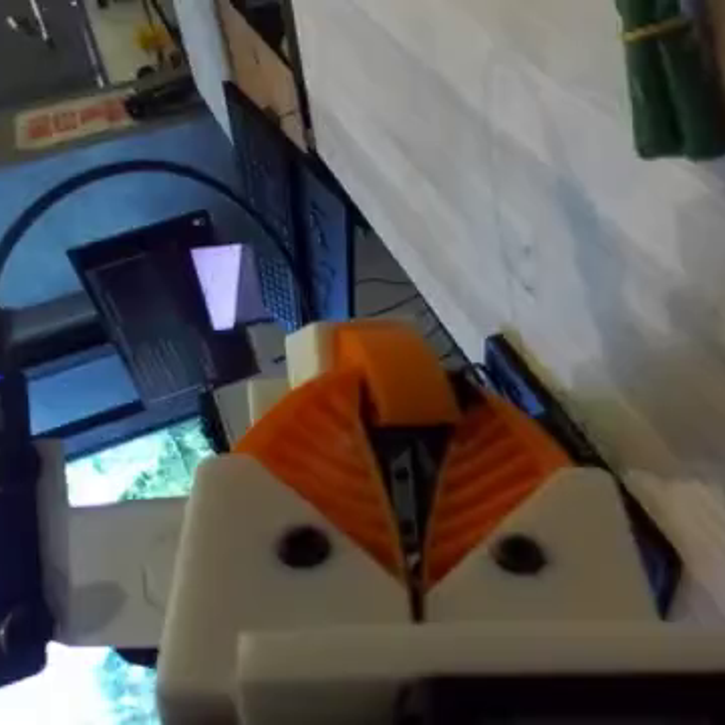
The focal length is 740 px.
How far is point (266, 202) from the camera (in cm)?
109.3
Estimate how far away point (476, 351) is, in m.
0.574
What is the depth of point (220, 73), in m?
2.224
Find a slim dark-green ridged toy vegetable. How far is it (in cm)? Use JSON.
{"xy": [673, 81], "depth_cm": 24.9}
